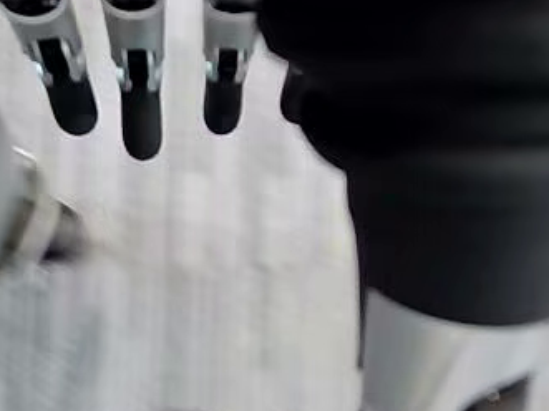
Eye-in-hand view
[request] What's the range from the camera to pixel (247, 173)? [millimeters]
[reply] About 589 millimeters.
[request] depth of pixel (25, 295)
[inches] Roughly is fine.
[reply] Roughly 18 inches.
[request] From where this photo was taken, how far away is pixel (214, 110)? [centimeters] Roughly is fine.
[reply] I'd say 18 centimeters.
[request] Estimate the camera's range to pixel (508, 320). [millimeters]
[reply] Estimated at 67 millimeters.
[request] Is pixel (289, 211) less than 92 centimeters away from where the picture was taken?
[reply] Yes.
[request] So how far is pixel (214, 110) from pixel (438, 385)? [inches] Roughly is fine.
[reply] 5 inches
